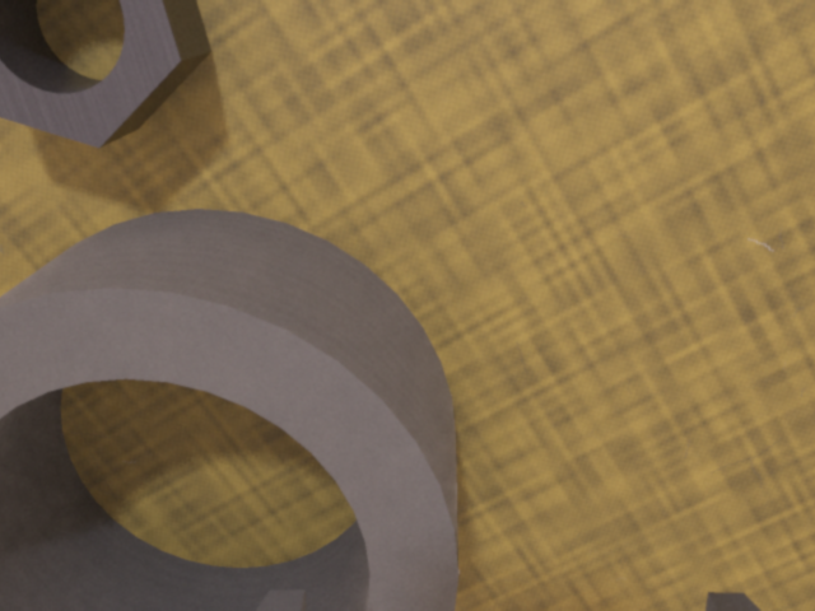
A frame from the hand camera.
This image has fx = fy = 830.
Query: Up or down, and how much, to bring the fingers in line with the nut in the wrist camera picture? Say it as you would aloud.
Result: up: six centimetres
Query: Check: the roll of tape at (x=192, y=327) lies to the left of the end effector? Reply YES or NO.
Result: YES
Query: Quick one: gripper-relative move to the point at (x=268, y=46), all three components? Say it as you would aloud.
Result: left: four centimetres, then up: six centimetres, then forward: eight centimetres
Query: Distance of the point at (x=814, y=88) from the gripper fingertips? Say it as you would aloud.
Result: twelve centimetres
Query: Would the gripper have to move left or right to meet the nut?
Result: left
Query: Is the point at (x=758, y=75) left or right of the robot hand?
Result: right
